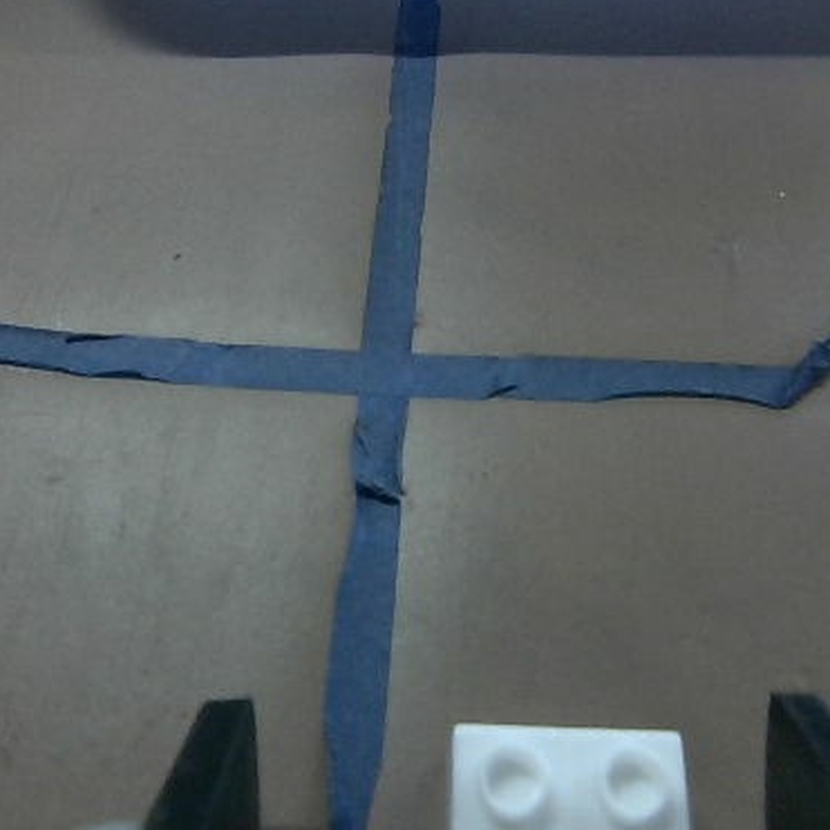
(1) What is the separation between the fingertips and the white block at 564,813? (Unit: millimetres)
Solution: 21 millimetres
